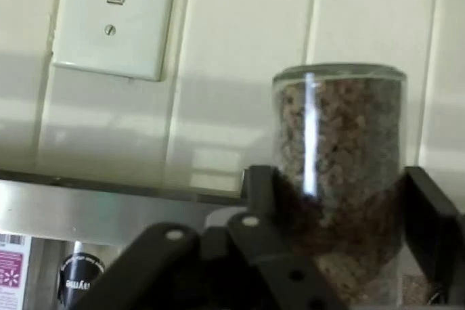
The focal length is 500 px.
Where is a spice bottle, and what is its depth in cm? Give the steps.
Location: (340, 100)
Edge pixels: (276, 184), (396, 184)
Apparent size = 396 - 276 = 120 px
Physical size ≈ 3.6 cm
Distance from the camera = focal length · physical size / apparent size = 500 · 3.6 / 120 = 15.0 cm
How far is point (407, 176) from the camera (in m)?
0.156
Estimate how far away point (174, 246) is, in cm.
11.3
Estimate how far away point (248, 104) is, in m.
0.325
